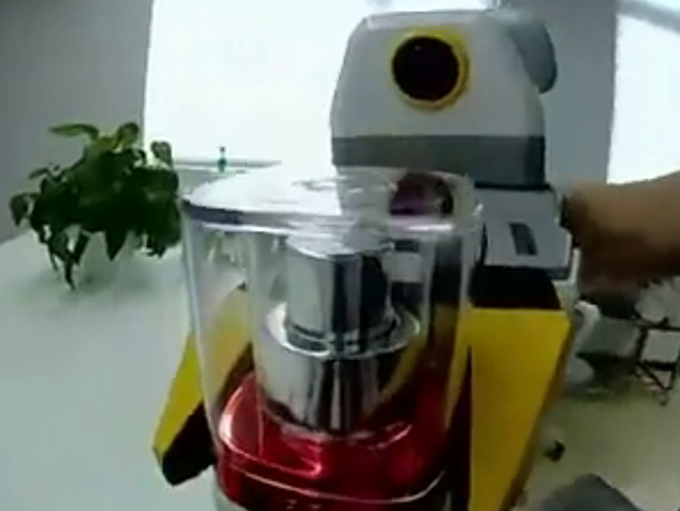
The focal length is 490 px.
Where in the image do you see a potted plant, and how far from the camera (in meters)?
[101,195], 0.834 meters

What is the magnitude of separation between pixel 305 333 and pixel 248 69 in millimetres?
2501

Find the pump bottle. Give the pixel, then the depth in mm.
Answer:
(330, 443), 63 mm

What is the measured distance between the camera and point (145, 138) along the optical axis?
7.904 ft

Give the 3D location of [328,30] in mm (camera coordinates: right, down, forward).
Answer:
(-52, -1137, 2264)

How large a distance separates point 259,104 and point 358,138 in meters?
2.342

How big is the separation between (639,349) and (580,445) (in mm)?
1027

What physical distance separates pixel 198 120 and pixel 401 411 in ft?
8.354

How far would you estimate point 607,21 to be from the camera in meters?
2.123

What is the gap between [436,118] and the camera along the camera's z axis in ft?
0.531

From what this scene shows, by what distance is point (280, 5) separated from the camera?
2238 millimetres

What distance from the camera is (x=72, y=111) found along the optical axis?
2329 millimetres

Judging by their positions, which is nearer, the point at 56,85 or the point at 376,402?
the point at 376,402

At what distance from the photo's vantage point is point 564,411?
201.3 centimetres

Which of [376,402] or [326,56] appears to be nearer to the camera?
[376,402]

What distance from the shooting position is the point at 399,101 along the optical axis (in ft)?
0.540

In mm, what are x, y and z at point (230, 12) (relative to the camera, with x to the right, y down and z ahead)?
(-557, -1274, 2252)

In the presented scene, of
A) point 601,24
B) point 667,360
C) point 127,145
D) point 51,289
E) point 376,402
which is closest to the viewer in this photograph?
point 376,402

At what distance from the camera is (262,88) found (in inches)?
92.31
